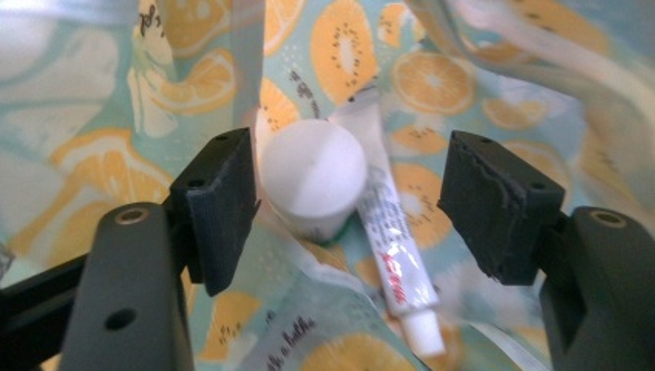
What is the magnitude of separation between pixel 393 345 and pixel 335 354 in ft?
0.08

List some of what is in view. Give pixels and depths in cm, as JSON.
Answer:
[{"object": "small glossy tube", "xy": [390, 255], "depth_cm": 15.3}, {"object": "white round cap", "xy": [312, 175], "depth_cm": 13.9}]

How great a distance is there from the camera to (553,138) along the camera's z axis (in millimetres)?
186

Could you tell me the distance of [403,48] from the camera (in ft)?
0.72

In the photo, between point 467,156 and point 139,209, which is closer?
point 139,209

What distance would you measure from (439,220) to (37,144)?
0.717ft

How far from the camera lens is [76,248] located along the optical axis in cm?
16.5

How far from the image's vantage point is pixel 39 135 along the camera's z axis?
7.17 inches

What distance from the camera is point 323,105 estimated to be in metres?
0.20

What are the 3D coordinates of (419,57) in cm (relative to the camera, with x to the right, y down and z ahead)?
(6.0, -8.3, 21.8)

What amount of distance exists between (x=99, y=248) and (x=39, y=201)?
0.488 ft

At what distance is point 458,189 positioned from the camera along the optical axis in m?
0.11

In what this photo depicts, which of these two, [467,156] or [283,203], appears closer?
[467,156]

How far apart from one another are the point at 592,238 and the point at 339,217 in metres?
0.09

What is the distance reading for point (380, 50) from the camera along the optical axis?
0.22 m

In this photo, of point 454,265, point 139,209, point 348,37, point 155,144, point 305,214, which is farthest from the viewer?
point 348,37

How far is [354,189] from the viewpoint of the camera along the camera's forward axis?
13.9 cm

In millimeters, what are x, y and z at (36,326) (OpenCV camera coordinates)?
(-53, 26, 61)
